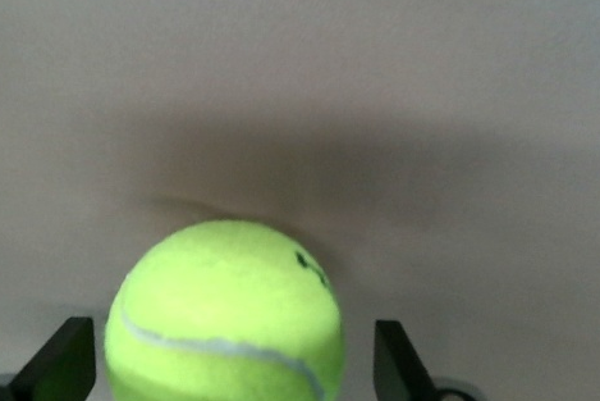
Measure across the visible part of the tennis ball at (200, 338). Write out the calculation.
Actual size: about 6.2 cm
Edge pixels: (105, 338), (342, 338)
Apparent size = 342 - 105 = 237 px
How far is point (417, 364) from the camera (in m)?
0.12
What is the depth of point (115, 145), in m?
0.15
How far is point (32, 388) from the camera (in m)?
0.11
